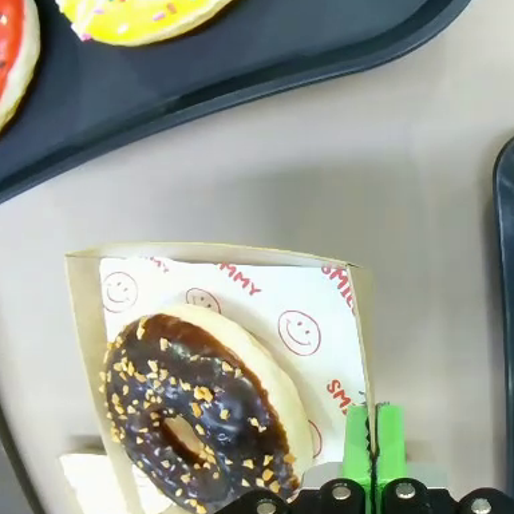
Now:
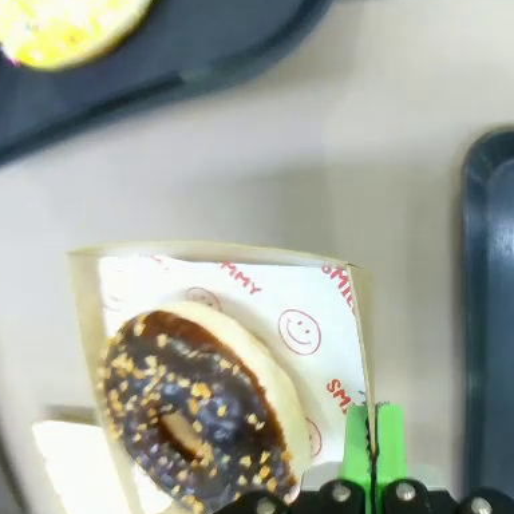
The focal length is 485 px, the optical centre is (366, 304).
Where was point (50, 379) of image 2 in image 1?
[74, 409]
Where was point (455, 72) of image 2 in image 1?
[479, 76]
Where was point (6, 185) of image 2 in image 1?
[19, 212]
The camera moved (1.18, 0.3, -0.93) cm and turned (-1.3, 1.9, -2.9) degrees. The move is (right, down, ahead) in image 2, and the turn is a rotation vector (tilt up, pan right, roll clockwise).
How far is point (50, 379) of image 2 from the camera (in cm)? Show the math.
In image 1: (74, 409)
Lens distortion: too large to triangulate
Depth ~ 39.1 cm
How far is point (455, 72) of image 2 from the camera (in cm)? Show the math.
In image 1: (479, 76)
Lens distortion: too large to triangulate
Depth ~ 29.4 cm
